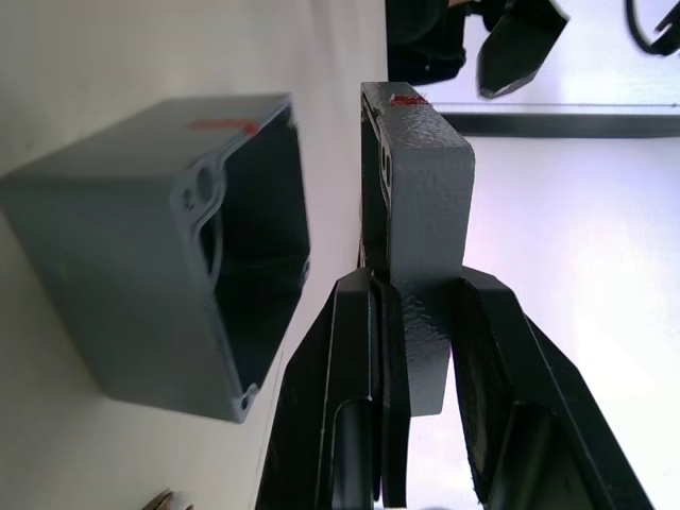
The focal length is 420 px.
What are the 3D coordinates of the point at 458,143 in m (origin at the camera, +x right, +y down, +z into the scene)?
(0.022, -0.019, 0.075)

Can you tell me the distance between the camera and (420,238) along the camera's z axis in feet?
0.27

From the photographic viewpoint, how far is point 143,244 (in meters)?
0.09

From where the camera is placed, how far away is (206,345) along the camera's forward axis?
0.10 m

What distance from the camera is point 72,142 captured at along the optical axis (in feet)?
0.33

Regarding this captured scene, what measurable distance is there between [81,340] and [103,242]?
0.109ft

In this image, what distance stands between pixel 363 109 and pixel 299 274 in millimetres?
67

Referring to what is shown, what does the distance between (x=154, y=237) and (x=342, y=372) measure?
4.8cm

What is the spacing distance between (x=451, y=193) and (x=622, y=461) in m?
0.05

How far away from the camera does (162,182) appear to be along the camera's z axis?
0.08 meters

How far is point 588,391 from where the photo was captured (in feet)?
0.20

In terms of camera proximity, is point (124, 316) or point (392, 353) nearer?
point (392, 353)

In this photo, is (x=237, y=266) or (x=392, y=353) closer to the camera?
(x=392, y=353)

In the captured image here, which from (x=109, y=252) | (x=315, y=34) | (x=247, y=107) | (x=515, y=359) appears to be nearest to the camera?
(x=515, y=359)

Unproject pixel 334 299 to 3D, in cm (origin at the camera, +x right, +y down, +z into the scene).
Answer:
(0.0, 1.0, 8.1)

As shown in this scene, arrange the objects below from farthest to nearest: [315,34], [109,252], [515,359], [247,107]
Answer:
1. [315,34]
2. [247,107]
3. [109,252]
4. [515,359]

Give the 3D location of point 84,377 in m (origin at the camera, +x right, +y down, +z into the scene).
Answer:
(-0.066, 0.034, 0.109)

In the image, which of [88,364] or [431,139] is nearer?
[431,139]

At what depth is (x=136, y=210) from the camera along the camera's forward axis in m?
0.08

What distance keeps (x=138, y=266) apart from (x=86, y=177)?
2.0cm

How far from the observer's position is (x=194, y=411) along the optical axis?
114 millimetres

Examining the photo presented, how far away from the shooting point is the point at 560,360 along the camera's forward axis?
0.211 feet
